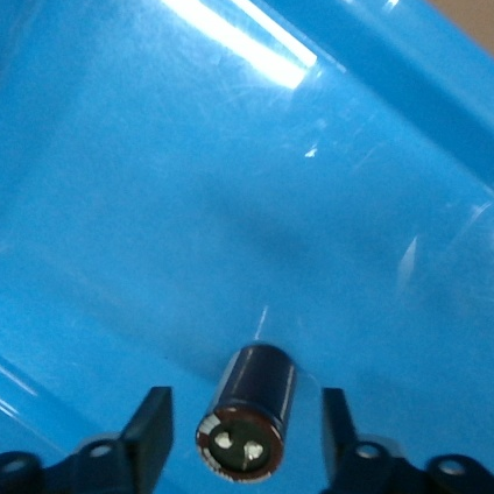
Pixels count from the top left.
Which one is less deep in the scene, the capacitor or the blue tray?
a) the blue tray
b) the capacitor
b
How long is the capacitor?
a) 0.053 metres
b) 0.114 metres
a
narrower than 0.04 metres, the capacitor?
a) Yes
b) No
a
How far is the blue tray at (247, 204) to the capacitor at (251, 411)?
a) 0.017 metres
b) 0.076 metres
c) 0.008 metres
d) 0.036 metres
b
